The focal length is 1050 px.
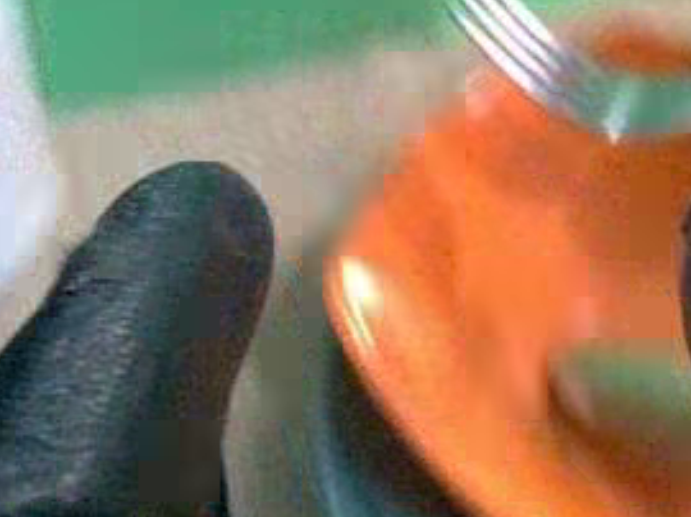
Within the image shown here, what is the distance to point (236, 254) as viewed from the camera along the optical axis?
89 millimetres

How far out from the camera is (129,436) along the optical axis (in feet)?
0.21

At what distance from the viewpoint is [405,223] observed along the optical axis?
24.8 centimetres

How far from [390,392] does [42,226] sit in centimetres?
14.0

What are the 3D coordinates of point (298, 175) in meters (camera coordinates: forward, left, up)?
(0.360, 0.016, 0.029)

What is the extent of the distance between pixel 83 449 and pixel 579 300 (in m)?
0.23

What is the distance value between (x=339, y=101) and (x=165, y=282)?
1.055 feet

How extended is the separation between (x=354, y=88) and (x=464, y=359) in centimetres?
17.8

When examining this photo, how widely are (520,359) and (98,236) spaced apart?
190mm

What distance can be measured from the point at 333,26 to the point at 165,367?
32.6cm

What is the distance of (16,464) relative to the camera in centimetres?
6.2

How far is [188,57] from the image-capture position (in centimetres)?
36.5

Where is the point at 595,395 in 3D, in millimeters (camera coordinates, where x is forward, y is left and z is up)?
(253, -60, -33)

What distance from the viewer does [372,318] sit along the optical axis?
222 millimetres

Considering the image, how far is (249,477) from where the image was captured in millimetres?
264

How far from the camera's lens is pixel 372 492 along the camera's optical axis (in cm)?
22.5

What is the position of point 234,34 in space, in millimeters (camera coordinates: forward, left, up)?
(366, 40, 79)

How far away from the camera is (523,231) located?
27.5cm
